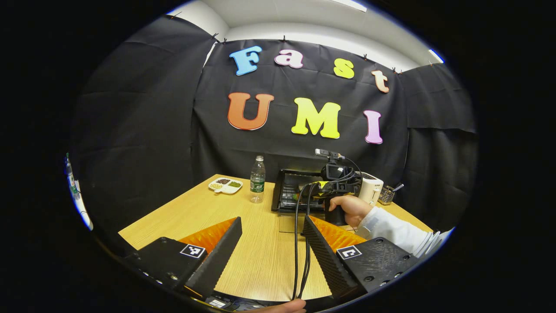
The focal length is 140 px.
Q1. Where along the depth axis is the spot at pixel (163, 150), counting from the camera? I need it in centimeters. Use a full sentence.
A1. The depth of the spot at pixel (163, 150) is 59.6 cm.

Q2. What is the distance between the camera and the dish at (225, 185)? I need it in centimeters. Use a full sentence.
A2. The range from the camera to the dish at (225, 185) is 61.5 cm.

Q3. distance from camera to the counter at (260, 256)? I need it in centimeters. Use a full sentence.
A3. The camera sees the counter at (260, 256) at a depth of 25.7 cm.

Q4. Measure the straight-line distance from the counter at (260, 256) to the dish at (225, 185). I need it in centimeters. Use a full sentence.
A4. The distance from the counter at (260, 256) to the dish at (225, 185) is 43.2 cm.

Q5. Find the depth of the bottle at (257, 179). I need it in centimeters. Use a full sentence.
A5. From the lens, the bottle at (257, 179) is about 52.4 cm away.

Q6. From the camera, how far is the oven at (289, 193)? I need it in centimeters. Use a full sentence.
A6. The distance from the camera to the oven at (289, 193) is 55.3 cm.

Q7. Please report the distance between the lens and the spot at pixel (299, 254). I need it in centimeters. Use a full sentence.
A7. The camera is separated from the spot at pixel (299, 254) by 27.0 cm.

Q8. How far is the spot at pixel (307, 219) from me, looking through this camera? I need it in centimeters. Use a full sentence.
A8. Along the camera's viewing axis, the spot at pixel (307, 219) is 13.5 cm out.

